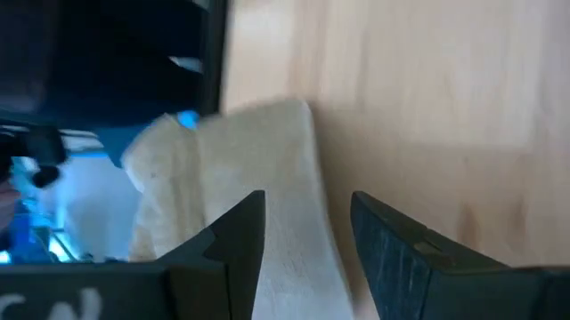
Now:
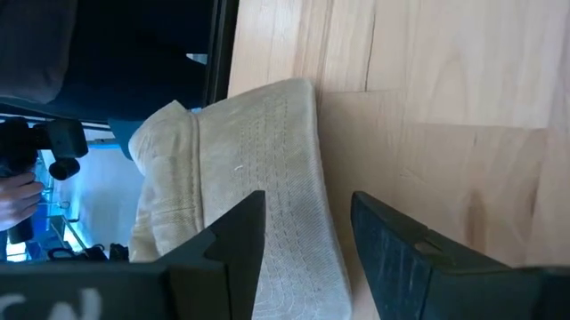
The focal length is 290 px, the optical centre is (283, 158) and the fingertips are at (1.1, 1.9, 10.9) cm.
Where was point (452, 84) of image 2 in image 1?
[443, 108]
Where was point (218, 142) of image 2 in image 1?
[219, 163]
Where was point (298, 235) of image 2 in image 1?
[303, 252]
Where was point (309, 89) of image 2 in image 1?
[307, 111]
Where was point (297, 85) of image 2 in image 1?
[296, 109]
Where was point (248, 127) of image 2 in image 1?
[248, 149]
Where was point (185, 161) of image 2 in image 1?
[186, 181]
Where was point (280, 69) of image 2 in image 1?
[276, 81]
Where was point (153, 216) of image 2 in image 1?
[153, 234]
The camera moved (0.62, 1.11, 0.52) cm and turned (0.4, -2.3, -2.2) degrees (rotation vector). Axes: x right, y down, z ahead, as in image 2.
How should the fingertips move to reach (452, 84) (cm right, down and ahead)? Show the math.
In image 1: (443, 108)
Lens distortion: small
With the camera's turn undone = (443, 108) rotated by (-0.4, 2.3, 2.2) degrees = (460, 115)
Disparity in y = 115 − 84 = 31 px
Pixels from centre = 115 − 158 = -43 px
Depth = (focal length × move down − pixels from centre × move ahead) / disparity = (290 × 1.11 − (-43) × 0.52) / 31 = (321.9 − (-22.36)) / 31 = 344.26 / 31 = 11.1 cm
Right of the camera = (x − centre x) × depth / focal length = (452 − 283) × 11.1 / 290 = 6.5 cm
Down from the camera = (y − centre y) × depth / focal length = (84 − 158) × 11.1 / 290 = -2.8 cm
Offset = (right, down, depth) − fingertips = (6.5, -2.8, 11.1) − (1.1, 1.9, 10.9) = (5.4, -4.7, 0.2) cm
Would the fingertips close on that exact spot? no
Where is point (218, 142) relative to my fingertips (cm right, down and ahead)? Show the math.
In image 1: (219, 163)
Lens distortion: small
With the camera's turn undone = (219, 163) rotated by (-0.4, 2.3, 2.2) degrees = (231, 163)
Disparity in y = 163 − 142 = 21 px
Pixels from centre = 163 − 158 = 5 px
Depth = (focal length × move down − pixels from centre × move ahead) / disparity = (290 × 1.11 − 5 × 0.52) / 21 = (321.9 − 2.6) / 21 = 319.3 / 21 = 15.2 cm
Right of the camera = (x − centre x) × depth / focal length = (218 − 283) × 15.2 / 290 = -3.4 cm
Down from the camera = (y − centre y) × depth / focal length = (142 − 158) × 15.2 / 290 = -0.8 cm
Offset = (right, down, depth) − fingertips = (-3.4, -0.8, 15.2) − (1.1, 1.9, 10.9) = (-4.5, -2.7, 4.3) cm
Would the fingertips close on that exact spot? no
